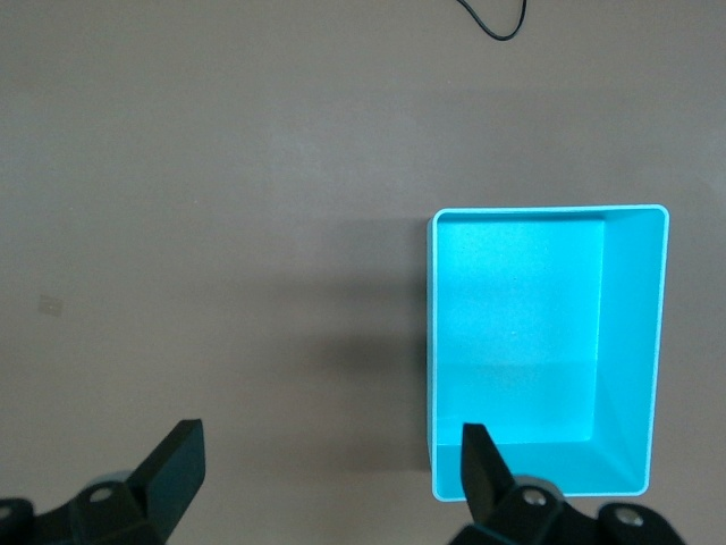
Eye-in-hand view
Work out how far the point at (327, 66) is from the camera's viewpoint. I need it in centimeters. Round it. It's about 52 centimeters away.
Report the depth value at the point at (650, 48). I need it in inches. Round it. Looks like 20 inches.
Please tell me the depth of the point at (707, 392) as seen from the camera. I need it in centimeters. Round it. Its depth is about 57 centimeters.
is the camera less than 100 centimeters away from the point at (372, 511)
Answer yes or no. yes
